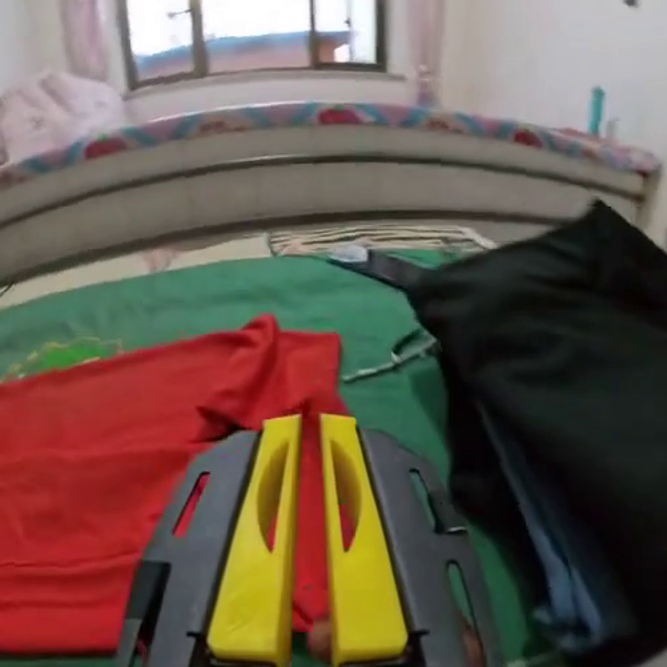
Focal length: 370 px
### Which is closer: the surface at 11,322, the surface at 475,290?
the surface at 475,290

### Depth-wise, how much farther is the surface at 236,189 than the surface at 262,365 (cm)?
roughly 96.5 cm

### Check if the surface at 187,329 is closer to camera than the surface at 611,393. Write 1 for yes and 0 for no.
0

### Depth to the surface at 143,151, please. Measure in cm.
roughly 125.8 cm

